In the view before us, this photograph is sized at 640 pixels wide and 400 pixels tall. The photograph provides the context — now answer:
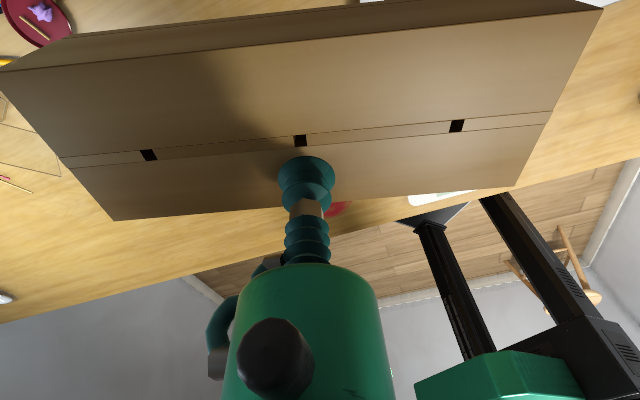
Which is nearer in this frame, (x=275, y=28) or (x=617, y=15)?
(x=275, y=28)

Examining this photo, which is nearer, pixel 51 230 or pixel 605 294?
pixel 51 230

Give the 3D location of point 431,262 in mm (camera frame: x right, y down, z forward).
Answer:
(503, 282, 1303)

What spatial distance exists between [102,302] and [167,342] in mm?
491

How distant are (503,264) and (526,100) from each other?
2.520 metres

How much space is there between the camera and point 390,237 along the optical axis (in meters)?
1.905

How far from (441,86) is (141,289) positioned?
2.014 m

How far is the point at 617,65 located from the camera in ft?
1.406

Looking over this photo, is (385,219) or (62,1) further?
(385,219)

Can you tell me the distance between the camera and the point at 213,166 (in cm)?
11.9

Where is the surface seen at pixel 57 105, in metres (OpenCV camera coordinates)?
(-0.090, -0.032, 0.098)

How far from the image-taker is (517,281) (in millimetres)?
2211

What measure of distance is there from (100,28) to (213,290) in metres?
2.206

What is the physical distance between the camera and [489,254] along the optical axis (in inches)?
82.19

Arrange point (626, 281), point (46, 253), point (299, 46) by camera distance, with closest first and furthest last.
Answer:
point (299, 46) < point (46, 253) < point (626, 281)

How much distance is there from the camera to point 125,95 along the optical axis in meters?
0.097

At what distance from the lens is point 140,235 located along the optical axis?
0.653 metres

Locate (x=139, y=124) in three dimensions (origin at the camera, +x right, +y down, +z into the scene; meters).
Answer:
(-0.065, -0.027, 0.104)

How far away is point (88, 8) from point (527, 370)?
1025mm

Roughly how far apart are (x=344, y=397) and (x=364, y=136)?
8.6cm

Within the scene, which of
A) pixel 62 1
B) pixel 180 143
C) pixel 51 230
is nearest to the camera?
pixel 180 143

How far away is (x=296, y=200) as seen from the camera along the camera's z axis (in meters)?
0.111

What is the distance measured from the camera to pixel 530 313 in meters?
2.043
